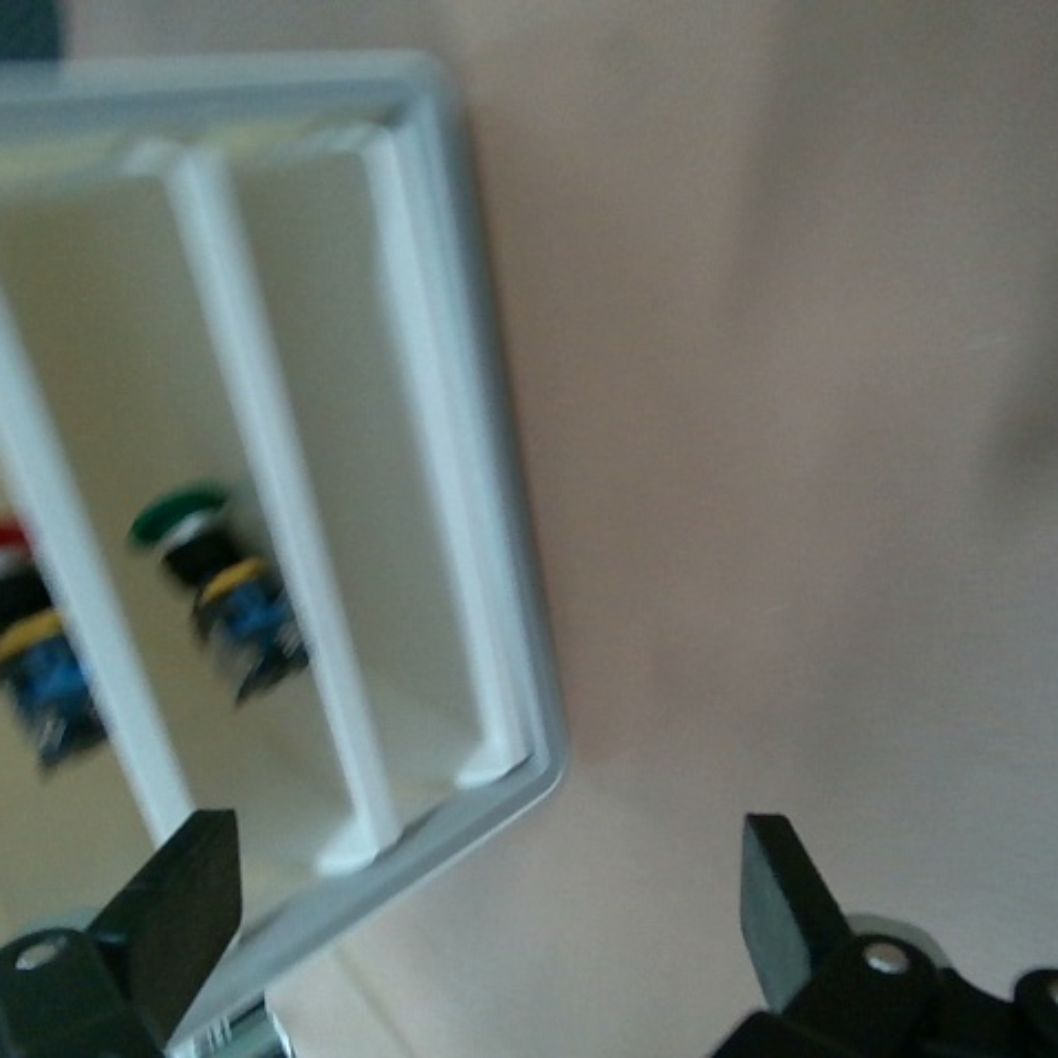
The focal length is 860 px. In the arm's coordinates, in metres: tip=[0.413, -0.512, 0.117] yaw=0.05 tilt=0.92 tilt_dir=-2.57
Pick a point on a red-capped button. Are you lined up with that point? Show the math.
Red-capped button: pixel (23, 616)
Where the gripper would land if it went straight down: (832, 620)
Error right in the picture ≈ -0.193 m
Error up in the picture ≈ -0.017 m
Picture right, in the arm's axes = (cos(yaw), sin(yaw)) = (cos(0.05), sin(0.05)) = (0.999, 0.050)
Picture up, in the arm's axes = (-sin(yaw), cos(yaw)) = (-0.050, 0.999)
Move = error right × picture right + error up × picture up = -0.193 × (0.999, 0.050) + (-0.017) × (-0.050, 0.999) = (-0.192, -0.027) m
Target = tip + move = (0.413, -0.512) + (-0.192, -0.027) = (0.221, -0.539) m
Distance to move = √((-0.192)² + (-0.027)²) = 0.194 m
Lined up (within 0.02 m)? 0.194 ≥ 0.02, so no
